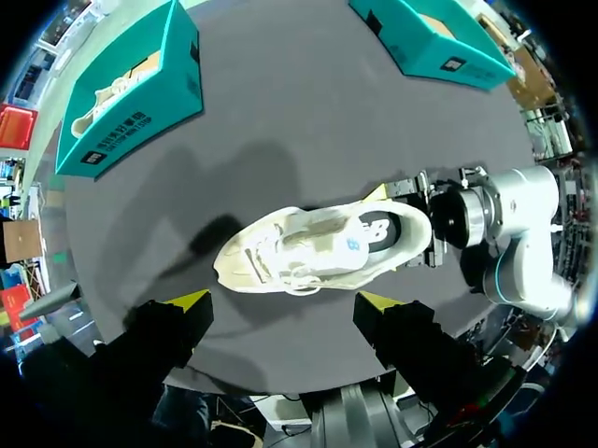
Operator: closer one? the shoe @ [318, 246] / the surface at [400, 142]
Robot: Going with the shoe @ [318, 246].
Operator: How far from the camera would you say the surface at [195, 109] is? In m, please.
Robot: About 0.280 meters.
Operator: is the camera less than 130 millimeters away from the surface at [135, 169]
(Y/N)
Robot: N
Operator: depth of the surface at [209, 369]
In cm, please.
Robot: Depth: 32.9 centimeters.
